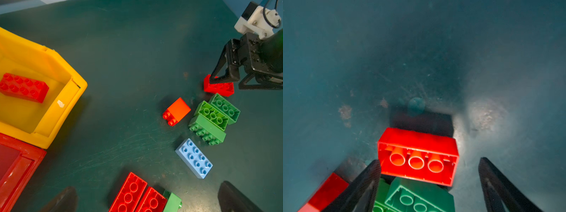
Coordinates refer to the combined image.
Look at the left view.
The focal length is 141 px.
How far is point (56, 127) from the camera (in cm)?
20.6
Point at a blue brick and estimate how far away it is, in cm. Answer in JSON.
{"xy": [194, 158], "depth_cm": 25.5}
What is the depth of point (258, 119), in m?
0.337
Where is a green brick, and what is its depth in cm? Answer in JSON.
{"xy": [172, 209], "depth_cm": 21.4}
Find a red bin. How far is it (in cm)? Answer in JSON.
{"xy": [27, 158], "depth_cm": 18.2}
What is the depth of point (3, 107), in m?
0.230
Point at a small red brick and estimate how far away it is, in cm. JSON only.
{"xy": [177, 112], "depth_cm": 26.3}
